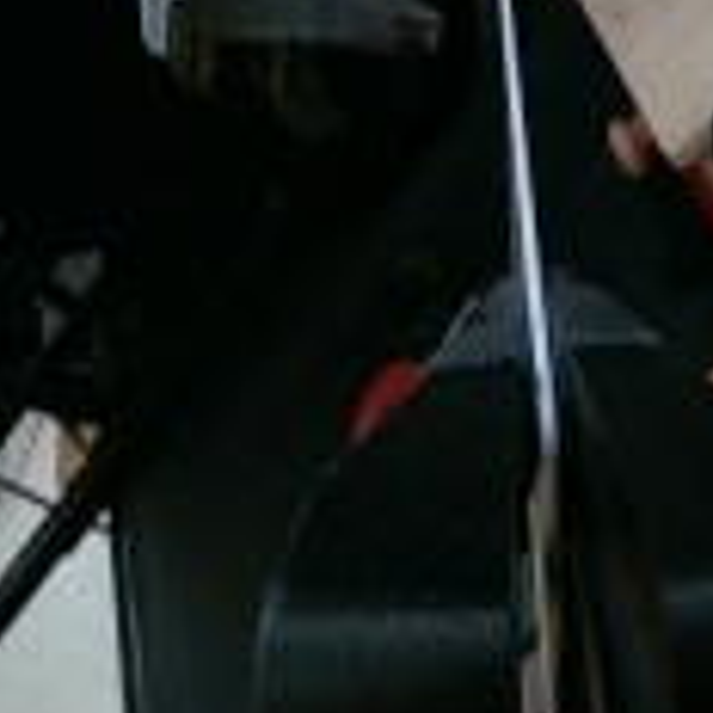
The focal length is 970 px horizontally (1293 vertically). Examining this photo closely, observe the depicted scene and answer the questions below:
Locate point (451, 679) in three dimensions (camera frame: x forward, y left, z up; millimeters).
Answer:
(74, -7, -18)

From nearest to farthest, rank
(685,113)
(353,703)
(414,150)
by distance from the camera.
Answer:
(353,703), (685,113), (414,150)

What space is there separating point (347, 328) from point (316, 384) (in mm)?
39

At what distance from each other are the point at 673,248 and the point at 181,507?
46.8 centimetres

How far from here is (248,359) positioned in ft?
2.77

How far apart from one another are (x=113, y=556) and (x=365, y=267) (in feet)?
1.01

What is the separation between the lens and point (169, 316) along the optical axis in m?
0.93

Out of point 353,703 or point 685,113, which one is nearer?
point 353,703

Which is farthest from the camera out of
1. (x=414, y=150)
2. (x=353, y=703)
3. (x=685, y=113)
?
(x=414, y=150)

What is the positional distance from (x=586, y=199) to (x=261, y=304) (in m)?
0.35

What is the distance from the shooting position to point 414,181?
2.471 feet

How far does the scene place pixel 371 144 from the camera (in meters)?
0.79

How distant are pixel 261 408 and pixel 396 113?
20.8 cm

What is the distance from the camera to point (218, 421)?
84.3 centimetres

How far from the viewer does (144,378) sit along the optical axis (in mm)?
923

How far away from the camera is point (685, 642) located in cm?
7.3

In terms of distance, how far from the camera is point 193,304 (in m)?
0.91

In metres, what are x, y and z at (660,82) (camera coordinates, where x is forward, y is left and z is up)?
(0.391, -0.128, 0.086)

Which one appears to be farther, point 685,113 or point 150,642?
point 150,642

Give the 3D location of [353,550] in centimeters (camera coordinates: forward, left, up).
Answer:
(8.3, 0.0, -1.2)

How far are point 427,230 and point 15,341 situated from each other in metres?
0.41

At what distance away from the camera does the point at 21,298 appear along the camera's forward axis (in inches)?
35.14

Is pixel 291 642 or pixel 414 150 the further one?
pixel 414 150
